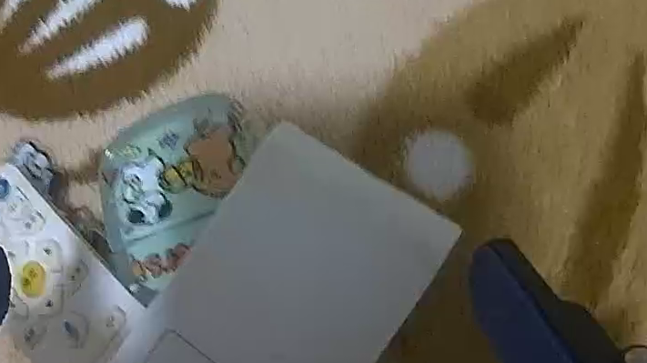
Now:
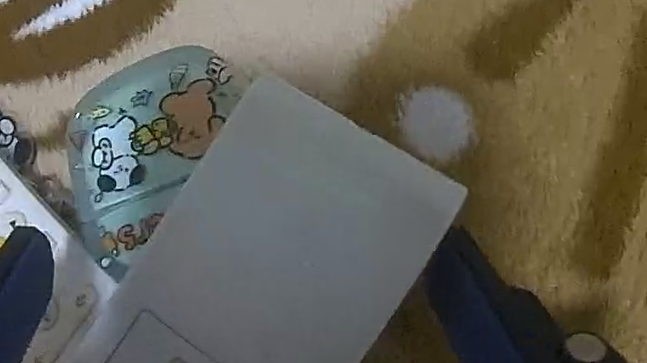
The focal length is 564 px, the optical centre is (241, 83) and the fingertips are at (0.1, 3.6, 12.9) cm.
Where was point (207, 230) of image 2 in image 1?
[226, 260]
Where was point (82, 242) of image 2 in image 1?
[111, 269]
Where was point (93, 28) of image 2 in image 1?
[123, 70]
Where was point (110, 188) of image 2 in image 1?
[139, 222]
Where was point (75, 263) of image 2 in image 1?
[103, 288]
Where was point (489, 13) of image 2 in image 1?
[489, 59]
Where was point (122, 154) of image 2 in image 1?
[151, 191]
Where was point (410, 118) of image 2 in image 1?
[414, 160]
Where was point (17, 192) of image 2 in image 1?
[52, 222]
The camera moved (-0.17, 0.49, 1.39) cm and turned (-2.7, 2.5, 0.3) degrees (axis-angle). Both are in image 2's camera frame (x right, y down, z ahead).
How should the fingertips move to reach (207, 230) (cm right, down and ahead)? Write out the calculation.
In image 1: (226, 260)
Lens distortion: small
Without the rotation = (226, 260) rotated by (2.7, -2.5, -0.3) degrees = (203, 232)
Parallax in x = 203 - 207 = -4 px, too small to triangulate
Depth ≈ 10.7 cm
Right of the camera = (x - centre x) · depth / focal length = (207 - 241) · 10.7 / 564 = -0.6 cm
Down from the camera = (y - centre y) · depth / focal length = (230 - 83) · 10.7 / 564 = 2.8 cm
From the fingertips = (right, down, depth) - fingertips = (-0.6, 2.8, 10.7) - (0.1, 3.6, 12.9) = (-0.7, -0.8, -2.2) cm
Would the fingertips close on that exact spot? maybe
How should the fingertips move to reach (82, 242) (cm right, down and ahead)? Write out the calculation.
In image 1: (111, 269)
Lens distortion: too large to triangulate
Depth ≈ 13.8 cm
Right of the camera ≈ -4.1 cm
Down from the camera ≈ 4.1 cm
From the fingertips = (right, down, depth) - fingertips = (-4.1, 4.1, 13.8) - (0.1, 3.6, 12.9) = (-4.2, 0.5, 0.9) cm
Would the fingertips close on that exact spot? maybe
